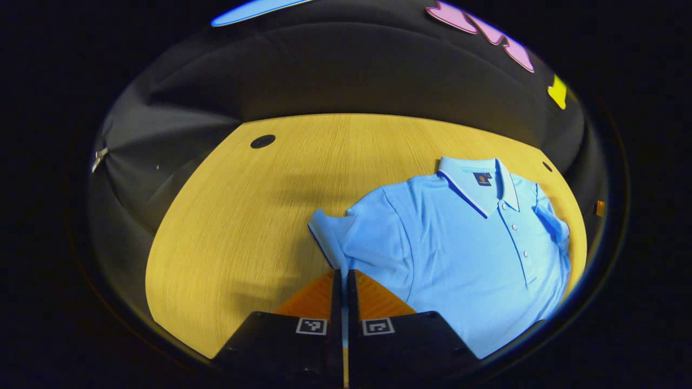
How far is pixel 401,179 from where the picture was taken? In metres, please. A rough figure will do. Tell me briefly.
Answer: Depth: 0.23 m.
Which of pixel 432,302 or pixel 256,130 is the shorter distance from the camera? Tell me briefly.
Answer: Pixel 432,302 is closest.
For pixel 374,139 and pixel 307,259, how much farther from the camera is the first? In metres, please. A rough figure will do. Tell me briefly.
Answer: About 0.14 m.
Judging by depth only, is pixel 220,231 nearer to the viewer than pixel 271,87? (Y/N)
Answer: Y
how far between pixel 271,87 and pixel 256,130
In metres, please. A rough figure will do. Tell me briefly.
Answer: I'd say 0.12 m.
